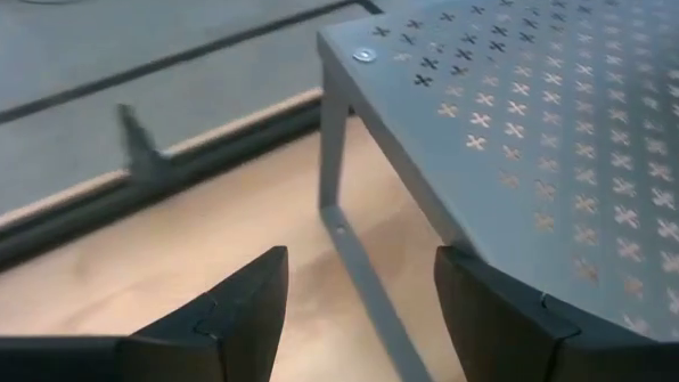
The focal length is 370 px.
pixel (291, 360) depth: 8.1 in
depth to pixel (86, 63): 65.9 in
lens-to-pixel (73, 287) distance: 8.8 in
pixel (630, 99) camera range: 5.3 in
